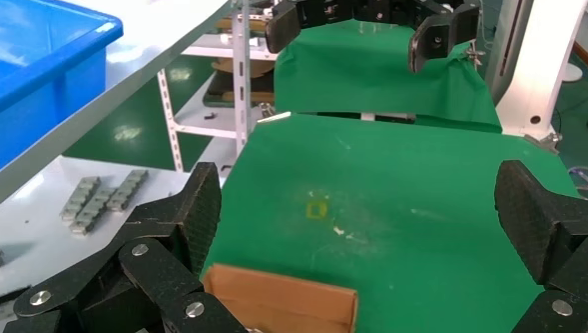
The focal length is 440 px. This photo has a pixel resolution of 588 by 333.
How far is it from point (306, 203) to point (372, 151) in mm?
190

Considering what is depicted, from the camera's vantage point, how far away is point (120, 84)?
1.337ft

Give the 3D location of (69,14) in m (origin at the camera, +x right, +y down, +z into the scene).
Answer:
(-0.192, -0.131, 0.380)

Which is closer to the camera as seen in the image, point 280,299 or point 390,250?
point 280,299

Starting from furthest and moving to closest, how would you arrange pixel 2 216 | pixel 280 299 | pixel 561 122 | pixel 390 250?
pixel 561 122
pixel 2 216
pixel 390 250
pixel 280 299

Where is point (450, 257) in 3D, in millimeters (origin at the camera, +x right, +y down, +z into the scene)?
(220, 127, 600)

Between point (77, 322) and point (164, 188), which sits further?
point (164, 188)

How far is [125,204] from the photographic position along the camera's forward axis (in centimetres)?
84.9

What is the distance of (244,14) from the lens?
71.2cm

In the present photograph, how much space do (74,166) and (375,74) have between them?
851 mm

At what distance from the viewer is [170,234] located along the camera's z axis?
0.120 m

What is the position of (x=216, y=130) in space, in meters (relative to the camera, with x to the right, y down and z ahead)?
(-0.285, -0.135, 1.635)

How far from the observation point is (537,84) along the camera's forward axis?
1.691m

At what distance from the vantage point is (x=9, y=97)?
0.278 m

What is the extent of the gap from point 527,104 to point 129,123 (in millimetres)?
1998

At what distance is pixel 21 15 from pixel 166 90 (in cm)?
125.1

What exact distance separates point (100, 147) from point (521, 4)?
202.5 cm

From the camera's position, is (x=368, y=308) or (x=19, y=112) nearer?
(x=19, y=112)

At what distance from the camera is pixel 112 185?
0.899 metres

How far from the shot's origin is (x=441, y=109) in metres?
1.327

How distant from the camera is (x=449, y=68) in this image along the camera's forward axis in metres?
1.266

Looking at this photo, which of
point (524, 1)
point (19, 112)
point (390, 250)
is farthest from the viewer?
point (524, 1)

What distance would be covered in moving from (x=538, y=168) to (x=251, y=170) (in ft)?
1.690
